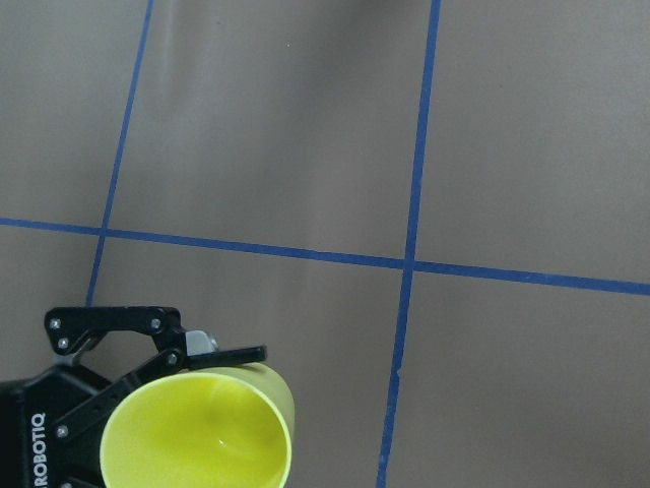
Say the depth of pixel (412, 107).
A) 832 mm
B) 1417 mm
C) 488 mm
C
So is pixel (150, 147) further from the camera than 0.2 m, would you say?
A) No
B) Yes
B
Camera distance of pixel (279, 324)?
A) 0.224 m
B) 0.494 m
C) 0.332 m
B
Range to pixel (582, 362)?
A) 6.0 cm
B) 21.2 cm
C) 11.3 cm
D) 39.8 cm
D
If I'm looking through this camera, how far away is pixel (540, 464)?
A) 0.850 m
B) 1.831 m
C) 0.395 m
C
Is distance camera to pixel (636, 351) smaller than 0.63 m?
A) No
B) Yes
B
